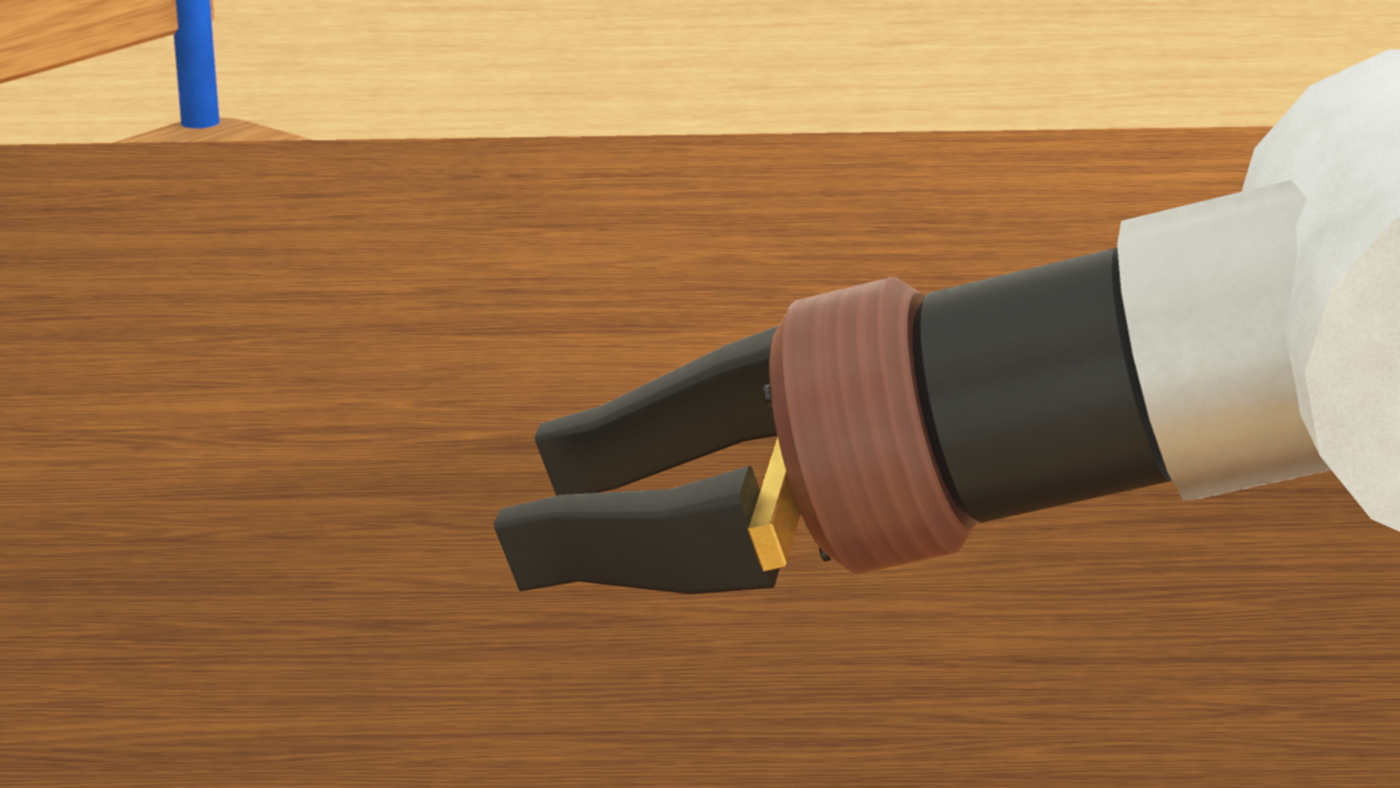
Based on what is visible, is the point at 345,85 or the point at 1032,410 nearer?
the point at 1032,410

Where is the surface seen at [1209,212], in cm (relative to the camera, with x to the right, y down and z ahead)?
(11.5, -4.1, 72.9)

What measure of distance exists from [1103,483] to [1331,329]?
0.079 meters

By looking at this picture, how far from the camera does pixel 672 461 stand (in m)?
0.807

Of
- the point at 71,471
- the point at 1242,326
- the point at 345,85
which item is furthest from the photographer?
the point at 345,85

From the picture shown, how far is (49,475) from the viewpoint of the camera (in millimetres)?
1252

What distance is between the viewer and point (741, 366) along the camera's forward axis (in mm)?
801

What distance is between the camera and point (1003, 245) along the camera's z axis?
1473mm

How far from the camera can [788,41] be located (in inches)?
163.31

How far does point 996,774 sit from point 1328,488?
10.17 inches

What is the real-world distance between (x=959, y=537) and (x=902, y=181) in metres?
0.817

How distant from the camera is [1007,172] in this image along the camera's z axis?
5.148 ft

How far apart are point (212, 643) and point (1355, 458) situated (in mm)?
530

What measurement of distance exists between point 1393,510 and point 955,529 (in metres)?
0.105

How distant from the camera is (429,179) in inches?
62.05

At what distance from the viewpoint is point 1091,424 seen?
2.380 ft

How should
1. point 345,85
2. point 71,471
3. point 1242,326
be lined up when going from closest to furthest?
1. point 1242,326
2. point 71,471
3. point 345,85

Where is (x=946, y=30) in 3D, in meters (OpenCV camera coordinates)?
(0.319, -0.470, 4.181)

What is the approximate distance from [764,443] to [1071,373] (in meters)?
0.547

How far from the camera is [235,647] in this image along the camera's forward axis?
1.112 m

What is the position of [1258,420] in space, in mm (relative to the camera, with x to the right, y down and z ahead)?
(123, 6, 713)

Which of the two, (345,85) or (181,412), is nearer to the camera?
(181,412)
